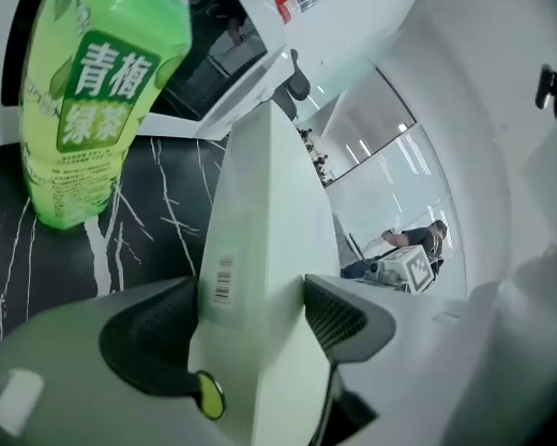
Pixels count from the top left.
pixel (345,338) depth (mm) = 62
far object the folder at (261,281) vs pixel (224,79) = pixel (224,79)
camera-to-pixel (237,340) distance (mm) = 71
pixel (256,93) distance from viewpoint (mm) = 234
